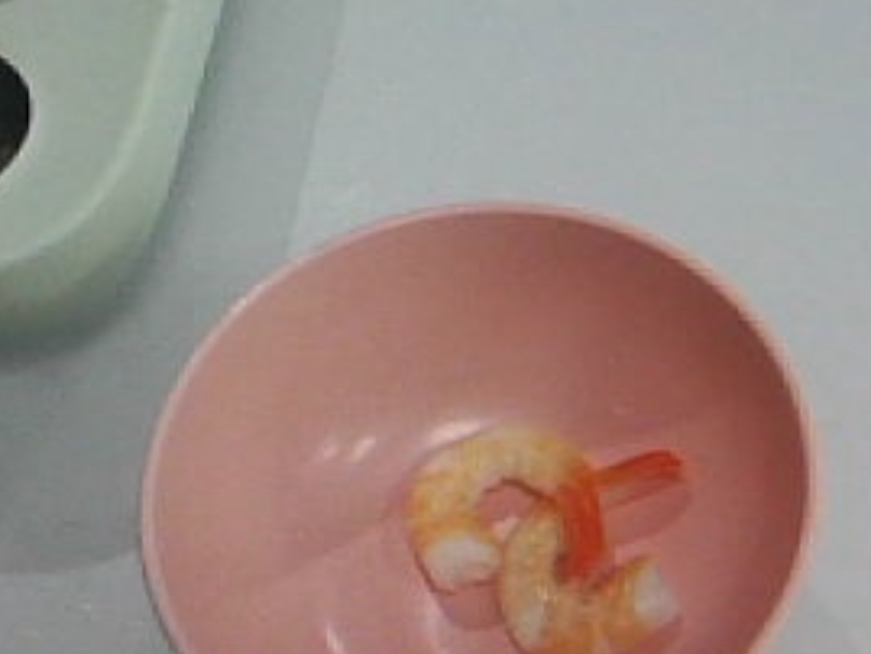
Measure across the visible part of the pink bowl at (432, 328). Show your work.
True size: about 13.4 cm
Opposite edges: (144, 503), (811, 503)
Size in the image = 811 - 144 = 667 px
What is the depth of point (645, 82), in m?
0.45
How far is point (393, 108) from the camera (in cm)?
44.3
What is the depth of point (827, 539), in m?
0.37
